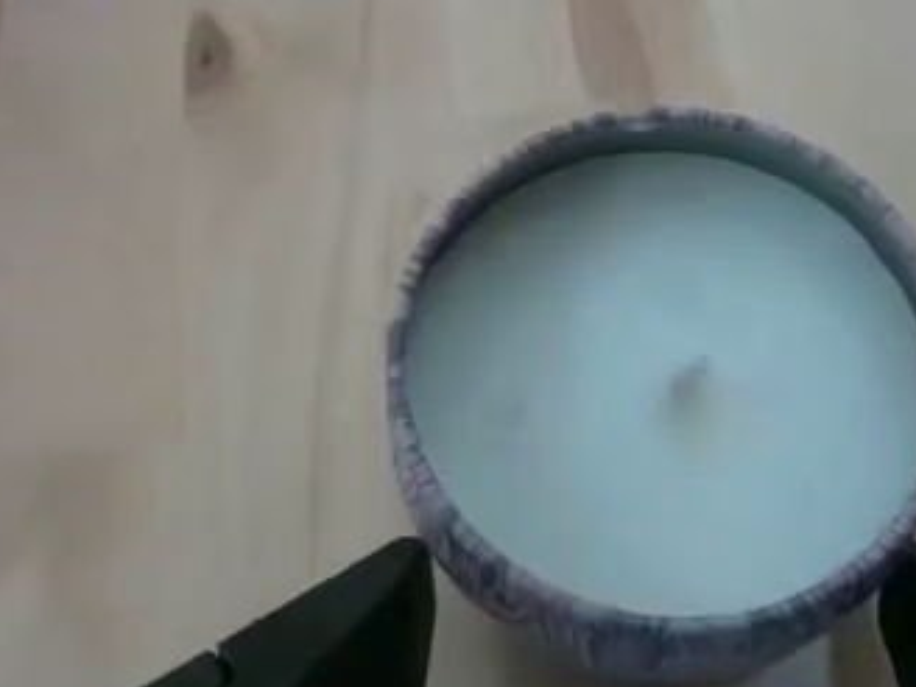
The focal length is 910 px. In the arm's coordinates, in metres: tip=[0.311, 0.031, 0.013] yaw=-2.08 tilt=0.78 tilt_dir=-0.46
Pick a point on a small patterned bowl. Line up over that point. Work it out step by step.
Small patterned bowl: pixel (632, 646)
Spot straight below the gripper: (663, 576)
Error right in the picture ~ -0.005 m
Error up in the picture ~ -0.012 m
Picture right, in the arm's axes = (cos(yaw), sin(yaw)) = (cos(-2.08), sin(-2.08)) = (-0.487, -0.873)
Picture up, in the arm's axes = (-sin(yaw), cos(yaw)) = (0.873, -0.487)
Move = error right * picture right + error up * picture up = -0.005 * (-0.487, -0.873) + (-0.012) * (0.873, -0.487) = (-0.008, 0.010) m
Target = tip + move = (0.311, 0.031) + (-0.008, 0.010) = (0.303, 0.041) m
Distance to move = sqrt((-0.008)**2 + 0.010**2) = 0.013 m
Already lined up (within 0.02 m)? 0.013 < 0.02, so yes
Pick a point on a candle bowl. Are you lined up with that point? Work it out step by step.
Candle bowl: pixel (674, 386)
Spot straight below the gripper: (663, 576)
Error right in the picture ~ 0.001 m
Error up in the picture ~ 0.015 m
Picture right, in the arm's axes = (cos(yaw), sin(yaw)) = (cos(-2.08), sin(-2.08)) = (-0.487, -0.873)
Picture up, in the arm's axes = (-sin(yaw), cos(yaw)) = (0.873, -0.487)
Move = error right * picture right + error up * picture up = 0.001 * (-0.487, -0.873) + 0.015 * (0.873, -0.487) = (0.013, -0.008) m
Target = tip + move = (0.311, 0.031) + (0.013, -0.008) = (0.324, 0.023) m
Distance to move = sqrt(0.013**2 + (-0.008)**2) = 0.015 m
Lined up (within 0.02 m)? 0.015 < 0.02, so yes
